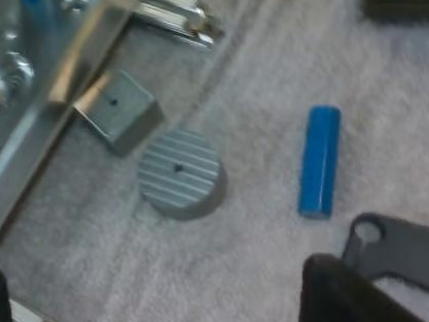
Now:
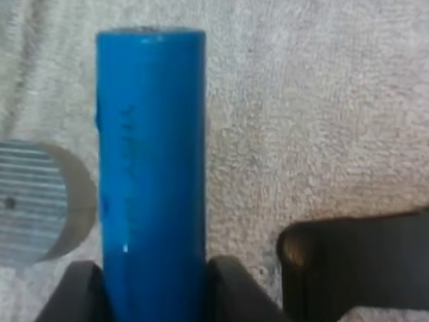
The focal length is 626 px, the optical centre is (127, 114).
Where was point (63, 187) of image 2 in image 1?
[216, 164]
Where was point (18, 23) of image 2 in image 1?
[207, 69]
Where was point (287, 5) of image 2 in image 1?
[390, 105]
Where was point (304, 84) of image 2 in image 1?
[390, 154]
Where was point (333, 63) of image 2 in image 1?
[412, 146]
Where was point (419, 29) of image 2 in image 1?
out of view
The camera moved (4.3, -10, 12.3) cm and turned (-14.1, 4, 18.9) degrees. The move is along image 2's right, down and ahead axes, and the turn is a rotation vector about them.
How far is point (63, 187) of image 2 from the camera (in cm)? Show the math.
In image 1: (216, 164)
Lens distortion: small
Without the rotation = (216, 164) rotated by (14.1, -4, -18.9) degrees = (159, -13)
Shift in y = -13 - 187 = -200 px
Pixels from centre = -13 - 114 = -127 px
Depth = (focal length * move down - pixels from centre * move ahead) / shift = (626 * (-10) - (-127) * 12.3) / (-200) = (-6260 - (-1562.1)) / (-200) = -4697.9 / (-200) = 23.5 cm
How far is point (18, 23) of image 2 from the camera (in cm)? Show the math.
In image 1: (207, 69)
Lens distortion: small
Without the rotation = (207, 69) rotated by (14.1, -4, -18.9) degrees = (121, -106)
Shift in y = -106 - 23 = -129 px
Pixels from centre = -106 - 114 = -220 px
Depth = (focal length * move down - pixels from centre * move ahead) / shift = (626 * (-10) - (-220) * 12.3) / (-129) = (-6260 - (-2706)) / (-129) = -3554 / (-129) = 27.6 cm
